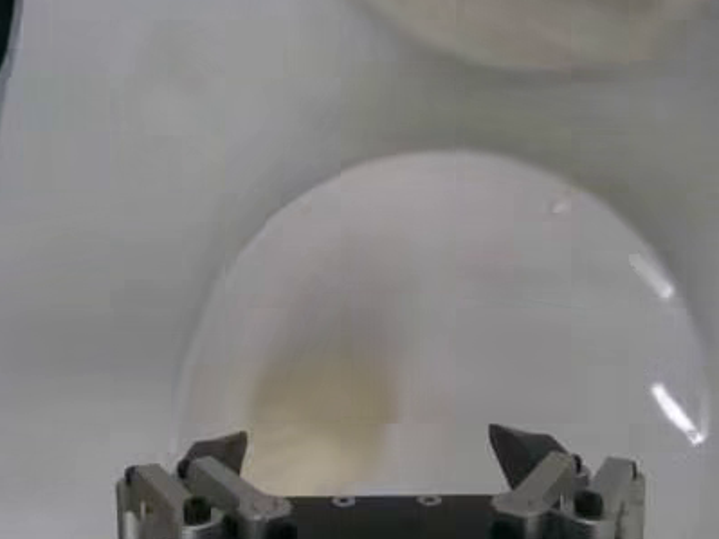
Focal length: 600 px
Operator: Depth estimate for the point at <505, 150>, please. Report lengths in centimeters.
Robot: approximately 37.5 cm
Operator: Checking: how far is the point at <581, 422> from my camera right now? Report lengths in centimeters.
Robot: approximately 36.5 cm
Operator: Along the viewing direction, how far away is the point at <350, 155>? Report lengths in centimeters.
Robot: approximately 36.1 cm
Operator: Give me the range from the camera to the point at <370, 379>. Report lengths in centimeters.
Robot: approximately 35.0 cm
Operator: Can you tell how far the point at <415, 105> is from the camera? Report lengths in centimeters.
Robot: approximately 36.9 cm
Operator: So how far is the point at <581, 422> from the point at <415, 105>? Report lengths in centimeters.
Robot: approximately 22.0 cm
